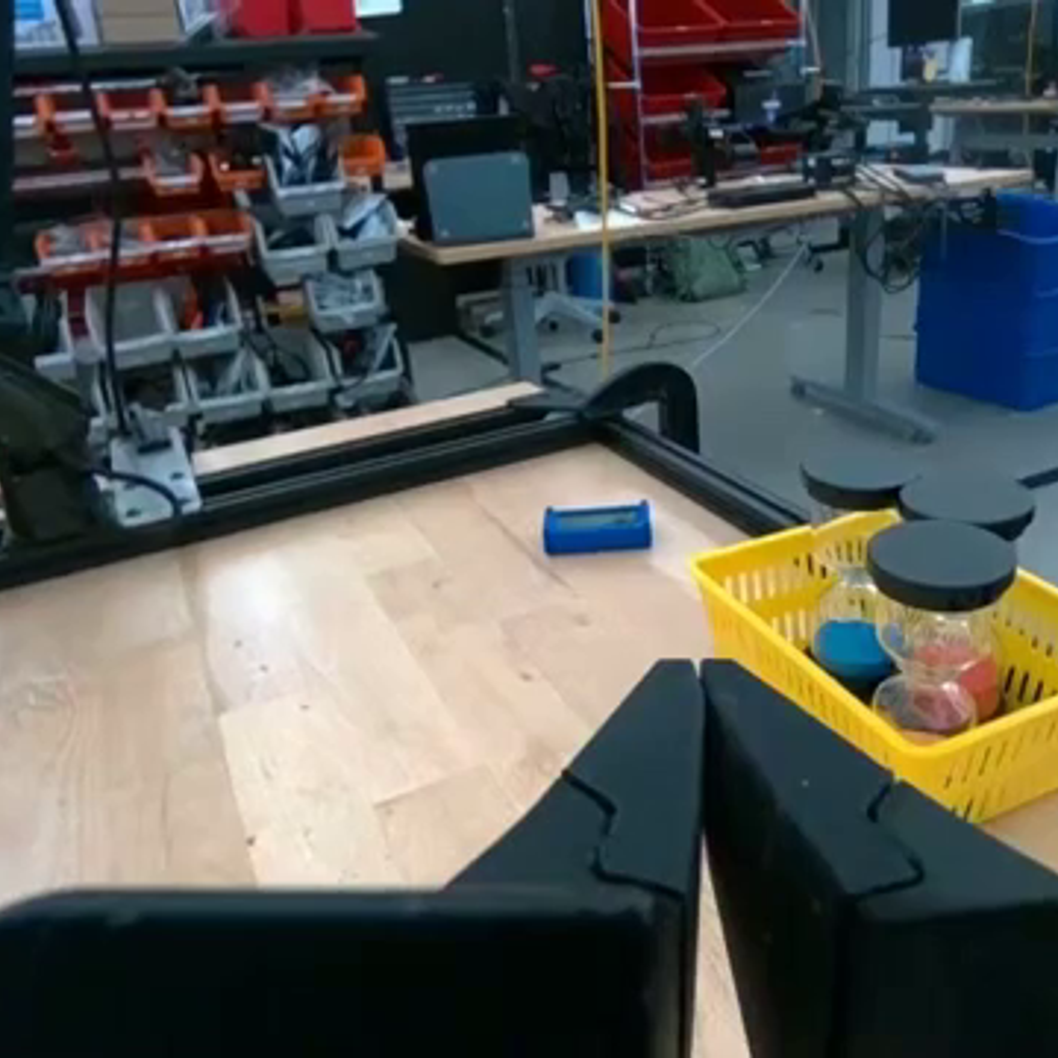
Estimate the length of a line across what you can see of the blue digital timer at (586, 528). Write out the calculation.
Actual size: about 6.2 cm
Endpoints: (543, 532), (652, 524)
Size in pixels = sqrt((652 - 543)^2 + (532 - 524)^2) = 109 px
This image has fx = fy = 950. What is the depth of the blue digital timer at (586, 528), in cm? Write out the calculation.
Depth = focal length * actual size / size in pixels = 950 * 6.2 / 109 = 54.0 cm
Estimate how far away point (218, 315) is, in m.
2.09
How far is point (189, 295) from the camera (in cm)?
207.0
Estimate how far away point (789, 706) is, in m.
0.09
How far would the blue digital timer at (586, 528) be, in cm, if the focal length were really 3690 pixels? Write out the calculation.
Depth = focal length * actual size / size in pixels = 3690 * 6.2 / 109 = 209.9 cm
